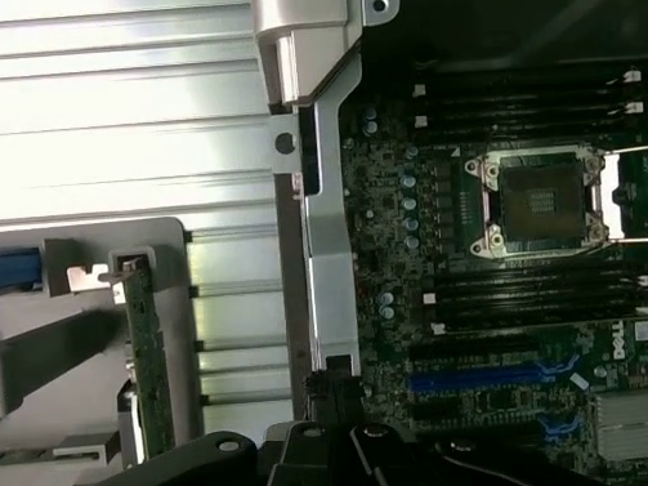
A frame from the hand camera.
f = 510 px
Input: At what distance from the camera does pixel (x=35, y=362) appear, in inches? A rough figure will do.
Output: 10
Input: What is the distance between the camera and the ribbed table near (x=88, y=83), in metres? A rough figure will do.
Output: 0.36
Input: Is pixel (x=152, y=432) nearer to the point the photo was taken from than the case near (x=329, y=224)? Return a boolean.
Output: False
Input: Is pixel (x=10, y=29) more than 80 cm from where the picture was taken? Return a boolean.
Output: False
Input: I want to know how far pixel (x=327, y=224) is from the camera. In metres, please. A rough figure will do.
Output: 0.21
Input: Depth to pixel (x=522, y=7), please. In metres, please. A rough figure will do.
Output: 0.23
